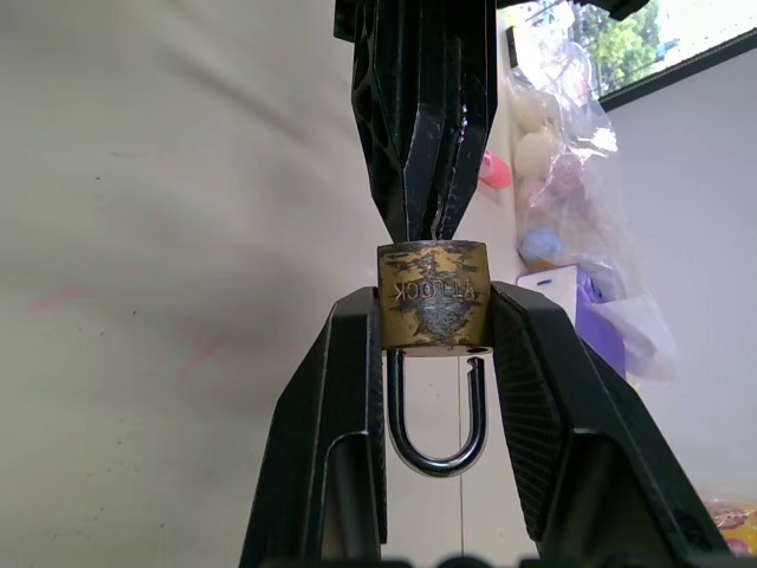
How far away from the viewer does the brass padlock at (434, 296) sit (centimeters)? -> 9.2
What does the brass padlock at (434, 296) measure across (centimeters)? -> 2.2
